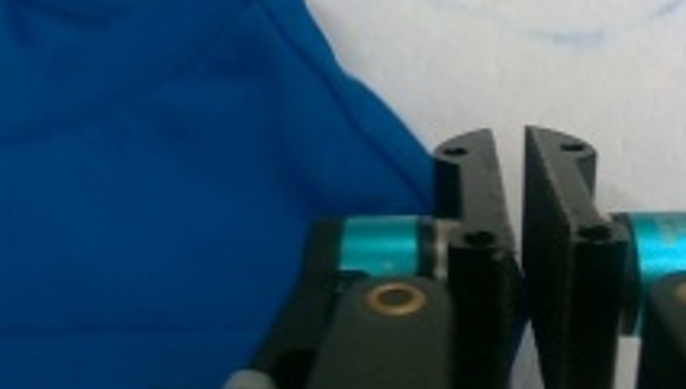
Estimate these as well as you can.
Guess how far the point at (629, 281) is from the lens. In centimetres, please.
7.8 centimetres

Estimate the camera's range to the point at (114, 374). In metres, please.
0.117 metres

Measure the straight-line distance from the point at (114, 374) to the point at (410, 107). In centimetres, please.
6.8 centimetres

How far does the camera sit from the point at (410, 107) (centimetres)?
13.1 centimetres

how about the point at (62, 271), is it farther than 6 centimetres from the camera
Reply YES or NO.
YES

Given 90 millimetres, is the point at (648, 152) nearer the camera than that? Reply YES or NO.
NO

